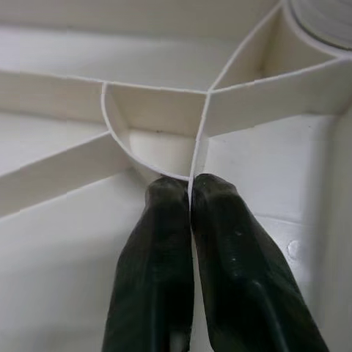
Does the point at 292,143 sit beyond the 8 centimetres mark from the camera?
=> Yes
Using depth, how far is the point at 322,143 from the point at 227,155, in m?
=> 0.038 metres
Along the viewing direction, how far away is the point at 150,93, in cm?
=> 11.0 centimetres
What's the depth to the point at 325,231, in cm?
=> 10.2 centimetres
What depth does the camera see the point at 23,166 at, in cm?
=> 12.8 centimetres
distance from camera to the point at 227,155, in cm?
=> 12.2 centimetres
